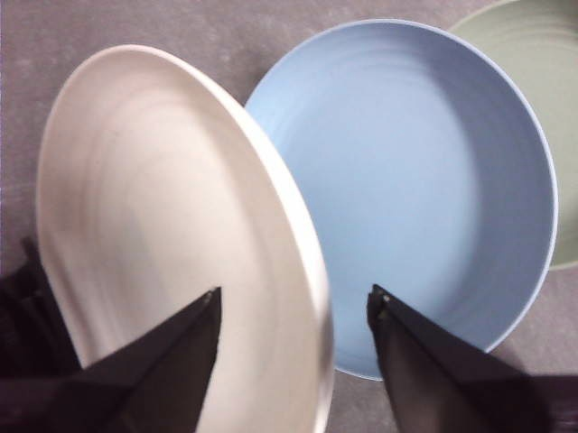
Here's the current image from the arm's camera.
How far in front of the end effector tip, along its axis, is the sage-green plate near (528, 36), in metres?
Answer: 0.221 m more.
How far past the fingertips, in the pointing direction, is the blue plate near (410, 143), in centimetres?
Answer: Close to 12.4 cm.
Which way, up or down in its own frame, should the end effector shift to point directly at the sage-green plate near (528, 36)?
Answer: Move up.
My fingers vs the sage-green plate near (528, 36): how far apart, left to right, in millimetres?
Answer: Maybe 174 mm to the right.
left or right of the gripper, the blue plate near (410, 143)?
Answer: Right, that's it.
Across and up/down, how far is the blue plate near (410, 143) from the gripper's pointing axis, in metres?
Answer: Go 0.067 m to the right and 0.028 m up.
